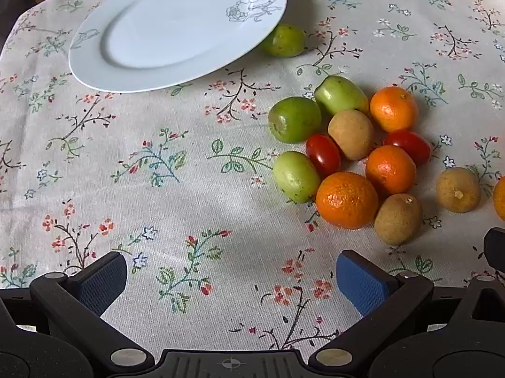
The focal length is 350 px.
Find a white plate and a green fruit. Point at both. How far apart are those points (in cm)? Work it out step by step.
White plate: at (180, 23), depth ~ 30.2 cm
Green fruit: at (295, 117), depth ~ 20.9 cm
Difference across the image ~ 13.5 cm
Depth difference = 30.2 - 20.9 = 9.3 cm
Total distance = sqrt(difference across the image**2 + depth difference**2) = sqrt(13.5**2 + 9.3**2) = 16.4 cm
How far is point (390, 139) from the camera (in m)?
0.201
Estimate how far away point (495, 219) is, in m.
0.175
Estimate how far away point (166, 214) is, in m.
0.210
